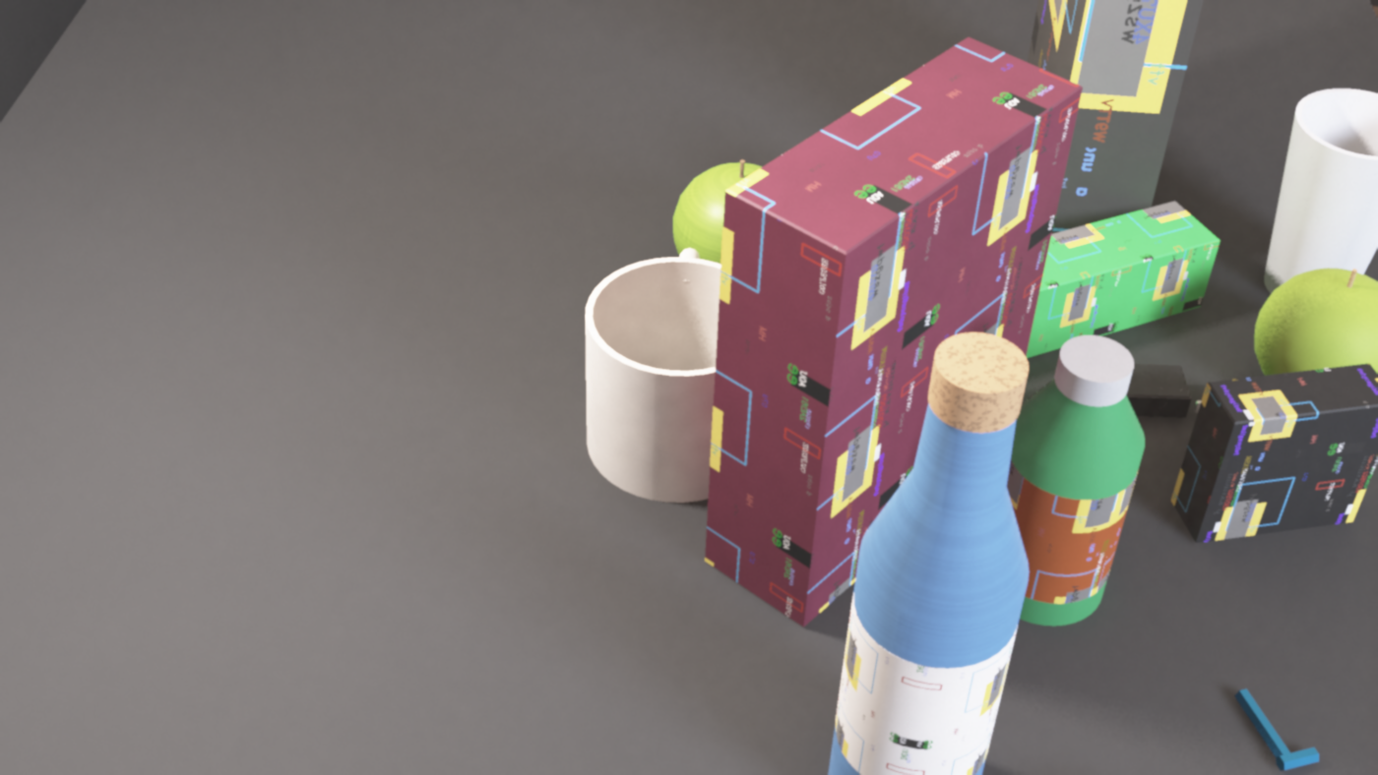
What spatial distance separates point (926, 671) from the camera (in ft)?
1.989

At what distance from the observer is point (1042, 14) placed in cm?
101.4

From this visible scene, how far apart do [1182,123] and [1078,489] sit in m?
0.457

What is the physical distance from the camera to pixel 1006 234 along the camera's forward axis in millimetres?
734

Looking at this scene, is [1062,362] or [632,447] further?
[632,447]

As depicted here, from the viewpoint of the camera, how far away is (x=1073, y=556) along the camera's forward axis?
2.436 ft

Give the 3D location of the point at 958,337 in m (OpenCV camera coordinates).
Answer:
(0.087, -0.016, 0.559)

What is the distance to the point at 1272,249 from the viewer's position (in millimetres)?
951

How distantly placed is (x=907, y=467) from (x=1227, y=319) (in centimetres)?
27.2

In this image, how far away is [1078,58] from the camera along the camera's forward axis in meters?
0.888

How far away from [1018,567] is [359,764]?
287mm

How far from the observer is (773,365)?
0.690 m

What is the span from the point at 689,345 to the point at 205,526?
0.251 m

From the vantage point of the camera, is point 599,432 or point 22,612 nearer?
point 22,612

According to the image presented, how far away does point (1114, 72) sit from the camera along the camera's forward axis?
891 mm

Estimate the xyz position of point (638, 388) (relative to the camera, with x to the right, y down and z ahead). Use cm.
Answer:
(-2.3, 0.1, 78.1)

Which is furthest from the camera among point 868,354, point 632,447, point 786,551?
point 632,447
